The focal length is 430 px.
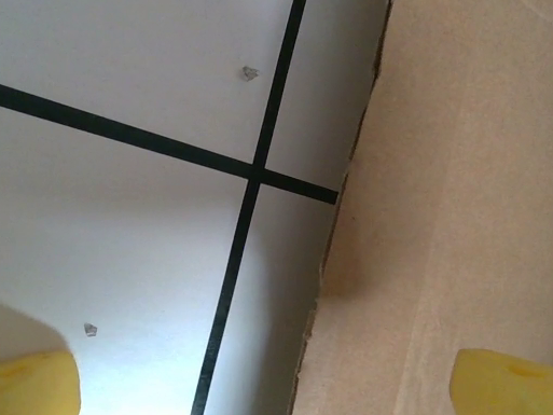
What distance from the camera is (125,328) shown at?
0.317 feet

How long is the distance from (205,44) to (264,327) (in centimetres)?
7.6

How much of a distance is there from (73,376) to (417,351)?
0.121 m

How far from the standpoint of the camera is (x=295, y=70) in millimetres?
115

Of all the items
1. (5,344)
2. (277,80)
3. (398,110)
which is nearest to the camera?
(5,344)

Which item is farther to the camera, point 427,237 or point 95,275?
point 427,237

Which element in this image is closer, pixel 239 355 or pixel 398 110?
pixel 239 355

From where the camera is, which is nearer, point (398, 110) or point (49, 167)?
point (49, 167)

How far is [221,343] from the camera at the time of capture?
112 mm

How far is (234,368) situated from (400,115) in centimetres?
9.2

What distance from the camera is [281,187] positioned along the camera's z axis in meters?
0.117

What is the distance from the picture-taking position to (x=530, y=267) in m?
0.203

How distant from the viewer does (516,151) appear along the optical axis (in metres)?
0.181

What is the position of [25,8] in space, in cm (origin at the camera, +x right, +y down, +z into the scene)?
(-4.7, -3.8, 7.8)

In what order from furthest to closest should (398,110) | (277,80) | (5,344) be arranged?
(398,110), (277,80), (5,344)

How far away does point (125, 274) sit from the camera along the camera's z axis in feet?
0.313

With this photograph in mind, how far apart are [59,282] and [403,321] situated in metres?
0.114

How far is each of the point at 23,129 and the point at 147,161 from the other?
25 mm

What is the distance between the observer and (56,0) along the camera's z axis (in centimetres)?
8.1

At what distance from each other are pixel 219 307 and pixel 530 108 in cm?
15.7

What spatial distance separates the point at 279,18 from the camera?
11.0 centimetres

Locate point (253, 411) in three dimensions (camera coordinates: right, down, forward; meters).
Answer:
(-0.007, 0.059, 0.121)

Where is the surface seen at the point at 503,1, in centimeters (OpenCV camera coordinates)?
(8.4, -7.7, 16.2)
